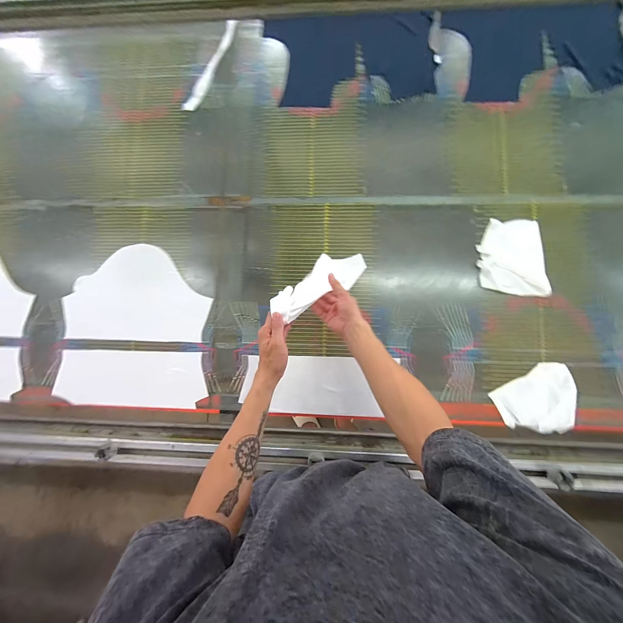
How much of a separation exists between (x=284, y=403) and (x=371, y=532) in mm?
404

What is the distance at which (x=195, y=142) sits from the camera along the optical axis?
773 millimetres

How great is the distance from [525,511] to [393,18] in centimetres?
116.2

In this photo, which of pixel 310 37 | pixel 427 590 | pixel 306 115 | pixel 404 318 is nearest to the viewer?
pixel 427 590

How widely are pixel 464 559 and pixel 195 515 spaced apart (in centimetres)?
33.7

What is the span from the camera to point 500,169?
27.77 inches

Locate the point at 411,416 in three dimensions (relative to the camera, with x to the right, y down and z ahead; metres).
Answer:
(0.160, 0.168, 0.442)

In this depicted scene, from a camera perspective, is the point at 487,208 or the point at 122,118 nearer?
the point at 487,208

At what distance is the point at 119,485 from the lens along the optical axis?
4.526 ft

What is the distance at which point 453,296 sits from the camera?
2.234ft

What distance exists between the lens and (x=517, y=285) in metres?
0.665

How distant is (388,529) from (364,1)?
1286 millimetres

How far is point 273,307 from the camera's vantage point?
0.528 m

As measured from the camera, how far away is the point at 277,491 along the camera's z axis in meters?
0.367

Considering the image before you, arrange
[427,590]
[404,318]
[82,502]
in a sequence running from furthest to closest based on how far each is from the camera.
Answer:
[82,502] > [404,318] > [427,590]

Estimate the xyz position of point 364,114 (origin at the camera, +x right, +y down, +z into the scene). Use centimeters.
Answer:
(14.3, -52.7, 74.1)

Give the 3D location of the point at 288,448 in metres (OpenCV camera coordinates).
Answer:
(-0.053, 0.316, 0.636)

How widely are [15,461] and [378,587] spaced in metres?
1.944

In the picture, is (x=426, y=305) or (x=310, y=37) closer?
(x=426, y=305)

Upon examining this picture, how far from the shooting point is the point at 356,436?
0.667 meters

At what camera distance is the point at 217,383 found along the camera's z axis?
0.694m

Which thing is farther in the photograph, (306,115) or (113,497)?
(113,497)

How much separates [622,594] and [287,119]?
3.181 ft
